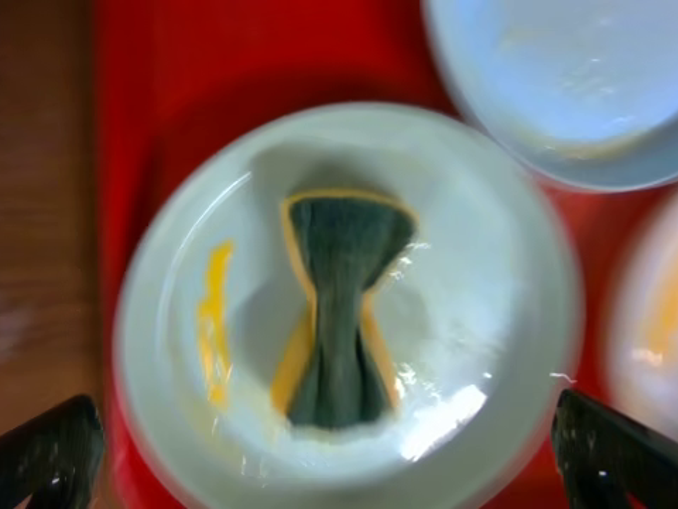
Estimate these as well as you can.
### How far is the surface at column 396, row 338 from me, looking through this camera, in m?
The camera is 0.199 m from the surface at column 396, row 338.

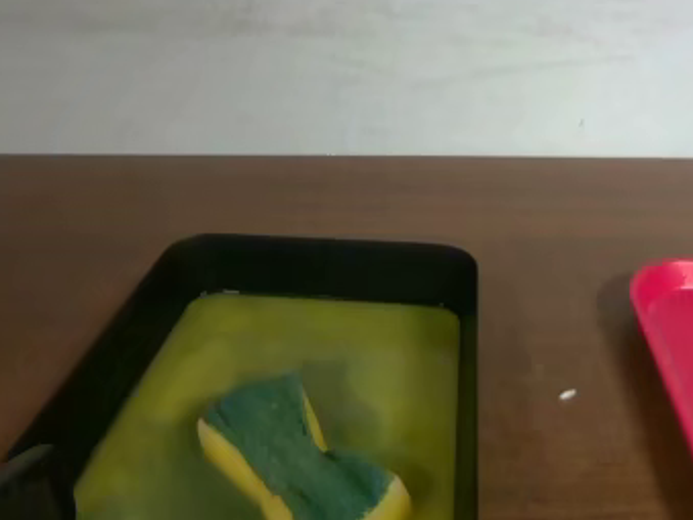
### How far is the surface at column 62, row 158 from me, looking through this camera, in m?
The camera is 0.641 m from the surface at column 62, row 158.

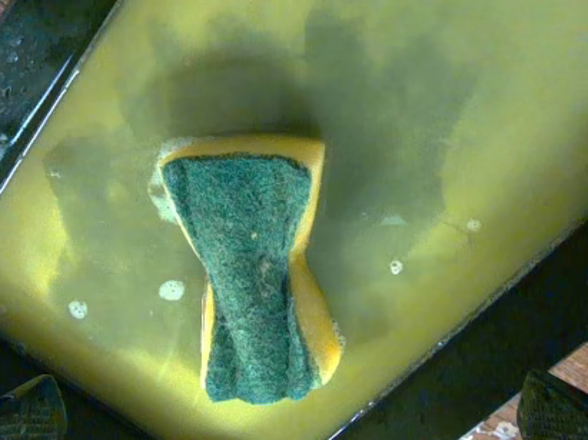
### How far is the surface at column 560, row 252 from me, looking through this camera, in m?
The camera is 0.170 m from the surface at column 560, row 252.

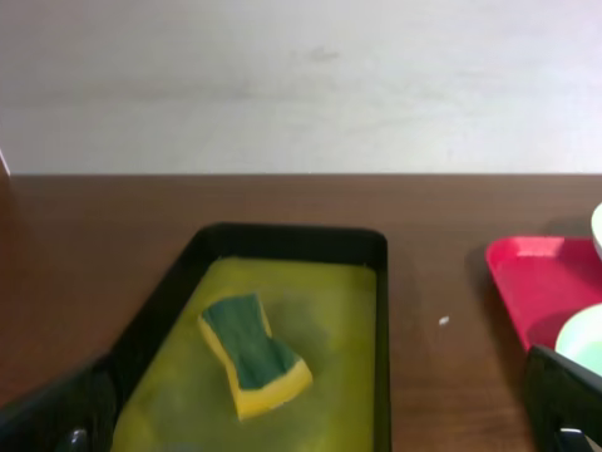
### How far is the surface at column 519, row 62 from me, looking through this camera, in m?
The camera is 0.519 m from the surface at column 519, row 62.

